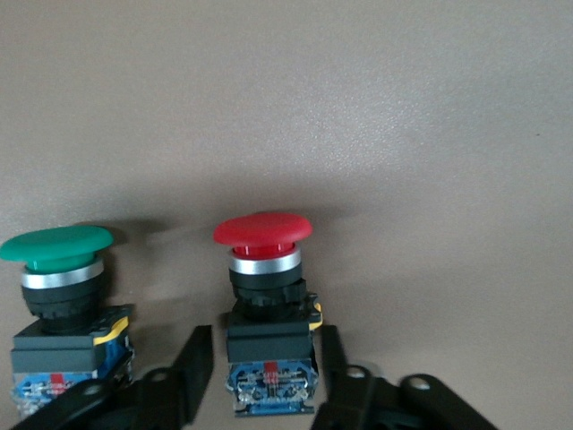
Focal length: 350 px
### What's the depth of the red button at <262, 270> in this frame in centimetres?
14 centimeters.

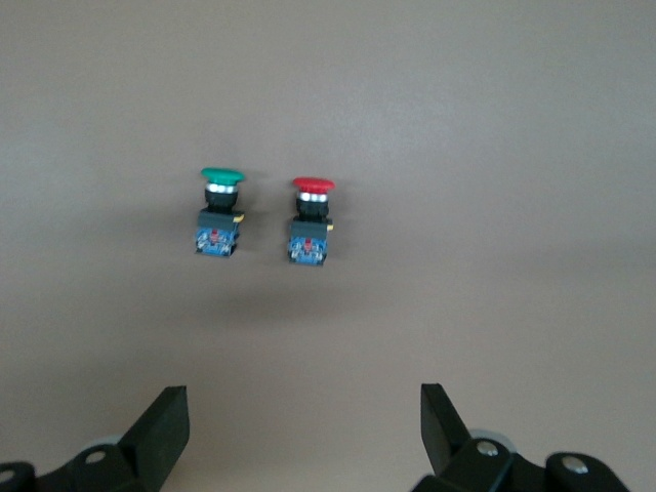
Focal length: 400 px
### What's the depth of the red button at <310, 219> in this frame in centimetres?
37 centimeters.

